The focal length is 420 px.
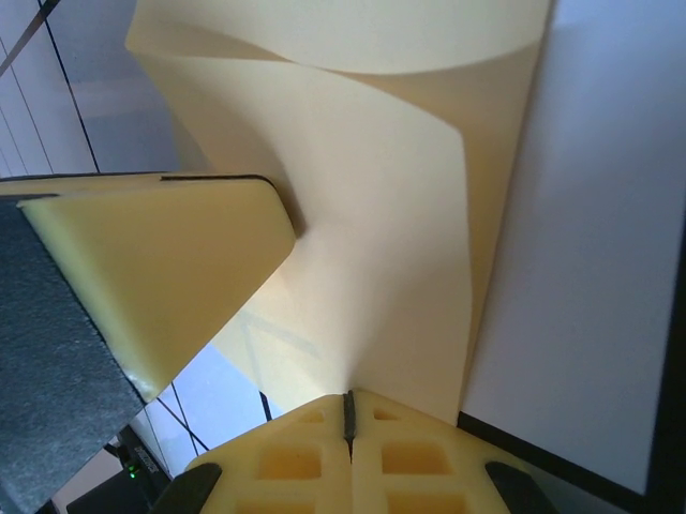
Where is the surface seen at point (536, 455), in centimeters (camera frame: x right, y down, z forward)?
(2.9, 2.9, 6.3)

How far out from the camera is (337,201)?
7.6 cm

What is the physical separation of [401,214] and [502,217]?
0.017 m

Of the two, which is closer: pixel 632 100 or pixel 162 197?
pixel 632 100

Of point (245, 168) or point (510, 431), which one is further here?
point (245, 168)

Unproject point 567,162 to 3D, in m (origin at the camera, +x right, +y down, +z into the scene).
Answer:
(0.025, -0.011, 0.046)

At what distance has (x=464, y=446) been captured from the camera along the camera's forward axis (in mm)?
67

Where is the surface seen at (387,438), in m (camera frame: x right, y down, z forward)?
(0.007, 0.030, 0.070)

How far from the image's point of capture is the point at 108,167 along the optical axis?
0.166 meters

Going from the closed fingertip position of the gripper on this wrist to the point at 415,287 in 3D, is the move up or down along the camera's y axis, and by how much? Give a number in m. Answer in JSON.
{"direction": "up", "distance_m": 0.030}

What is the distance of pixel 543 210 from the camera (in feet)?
0.163

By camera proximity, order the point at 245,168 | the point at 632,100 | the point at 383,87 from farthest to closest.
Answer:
the point at 245,168, the point at 383,87, the point at 632,100

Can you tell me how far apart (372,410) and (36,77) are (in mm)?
222

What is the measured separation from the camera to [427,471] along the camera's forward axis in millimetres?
71

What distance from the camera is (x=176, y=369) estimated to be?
0.067 metres

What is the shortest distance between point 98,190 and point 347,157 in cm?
4.0

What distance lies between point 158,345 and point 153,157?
8.4 cm

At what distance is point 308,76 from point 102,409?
0.206 ft

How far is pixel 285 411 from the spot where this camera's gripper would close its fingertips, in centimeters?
3.9

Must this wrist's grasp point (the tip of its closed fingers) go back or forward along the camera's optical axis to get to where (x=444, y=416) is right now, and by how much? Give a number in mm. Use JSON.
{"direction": "back", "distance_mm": 18}

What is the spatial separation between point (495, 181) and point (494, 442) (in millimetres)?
43

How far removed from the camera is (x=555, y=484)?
63mm

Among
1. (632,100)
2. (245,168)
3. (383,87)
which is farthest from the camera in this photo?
(245,168)

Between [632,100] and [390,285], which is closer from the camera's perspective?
[632,100]

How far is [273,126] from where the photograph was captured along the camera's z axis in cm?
8.1

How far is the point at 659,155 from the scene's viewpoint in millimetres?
40

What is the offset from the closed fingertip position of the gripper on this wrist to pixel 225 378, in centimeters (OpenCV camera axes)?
(-4.5, 0.8, 6.1)
